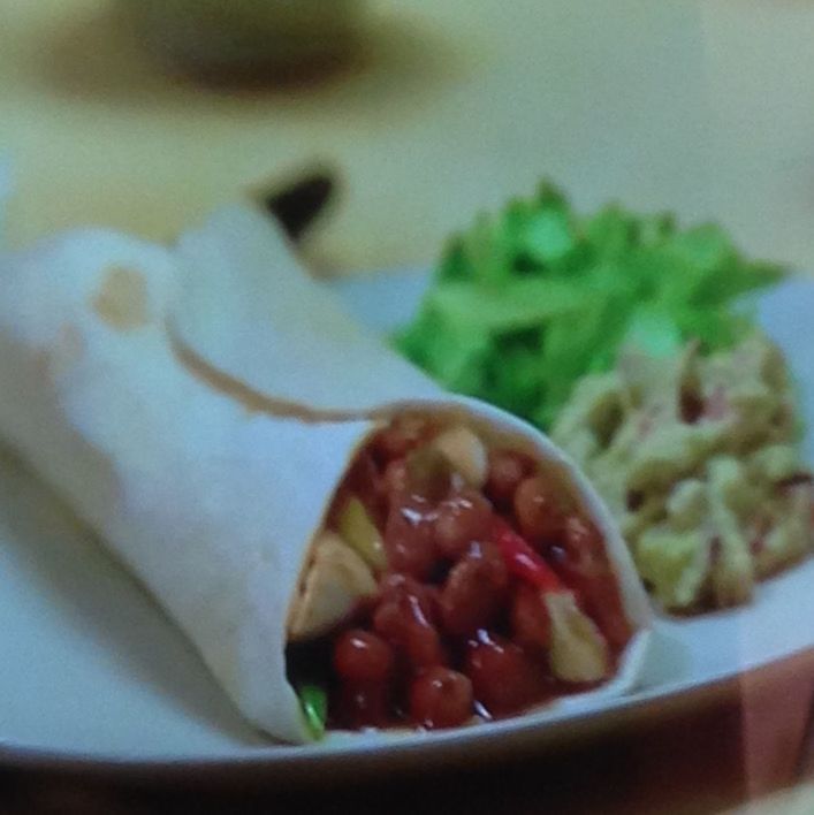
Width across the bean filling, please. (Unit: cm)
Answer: ~6.1 cm
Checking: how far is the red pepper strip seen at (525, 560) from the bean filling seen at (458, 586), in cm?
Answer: ~1.5 cm
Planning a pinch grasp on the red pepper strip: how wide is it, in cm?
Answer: ~0.6 cm
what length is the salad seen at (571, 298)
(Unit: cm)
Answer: ~8.3 cm
